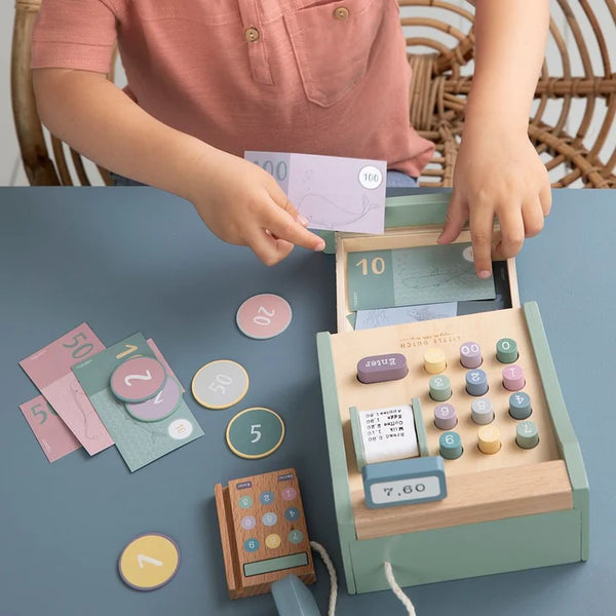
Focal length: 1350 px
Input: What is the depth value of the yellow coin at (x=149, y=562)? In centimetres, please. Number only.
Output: 86.5
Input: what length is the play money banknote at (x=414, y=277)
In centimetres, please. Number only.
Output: 10.2
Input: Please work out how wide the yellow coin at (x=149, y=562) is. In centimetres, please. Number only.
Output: 4.1
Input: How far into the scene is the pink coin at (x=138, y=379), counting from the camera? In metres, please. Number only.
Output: 0.948
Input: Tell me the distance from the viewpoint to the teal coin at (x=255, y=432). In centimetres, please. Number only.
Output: 91.6
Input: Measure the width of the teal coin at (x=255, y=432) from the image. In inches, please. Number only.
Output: 1.6
